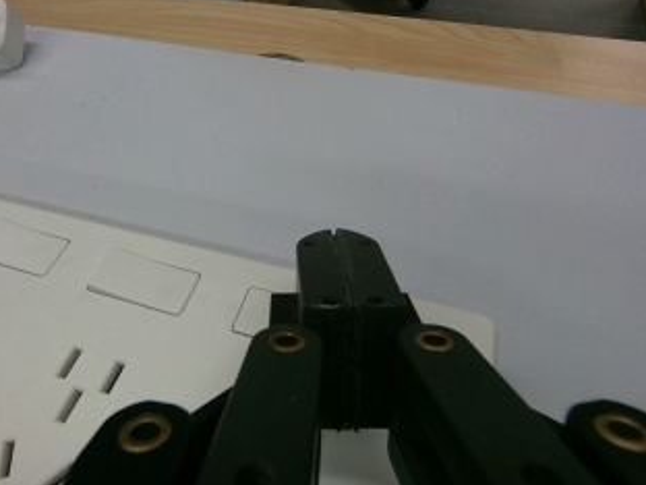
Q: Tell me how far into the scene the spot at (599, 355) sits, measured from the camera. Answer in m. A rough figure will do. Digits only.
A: 0.13
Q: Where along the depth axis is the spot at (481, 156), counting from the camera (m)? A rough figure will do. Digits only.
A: 0.19
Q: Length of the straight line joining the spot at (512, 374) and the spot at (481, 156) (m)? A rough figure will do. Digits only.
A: 0.09
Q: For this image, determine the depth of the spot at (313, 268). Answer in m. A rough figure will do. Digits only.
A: 0.09
